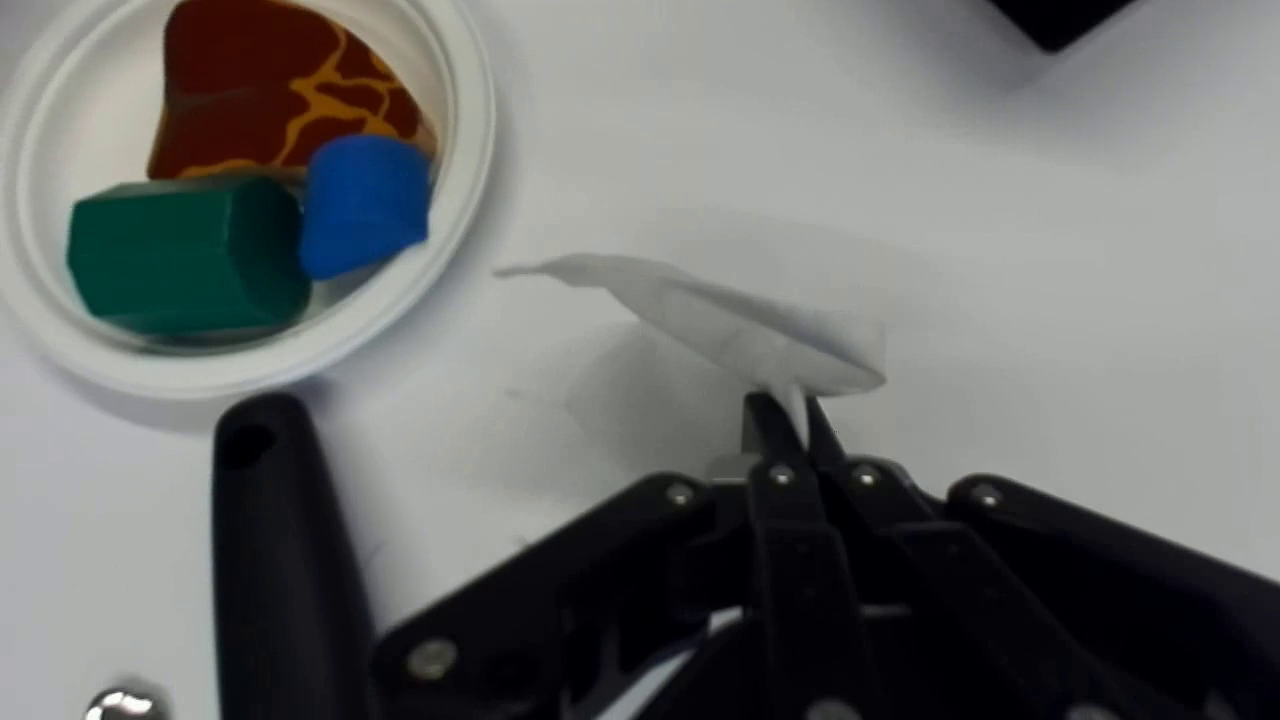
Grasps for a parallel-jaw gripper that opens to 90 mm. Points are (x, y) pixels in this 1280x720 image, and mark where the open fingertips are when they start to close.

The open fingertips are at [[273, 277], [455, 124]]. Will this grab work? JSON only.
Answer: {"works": false, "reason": "slips"}

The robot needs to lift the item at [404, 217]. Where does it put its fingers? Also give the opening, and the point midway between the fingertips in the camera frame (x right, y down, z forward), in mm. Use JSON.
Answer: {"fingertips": [[357, 101], [359, 310]], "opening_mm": 65, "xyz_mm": [-78, -44, 201]}

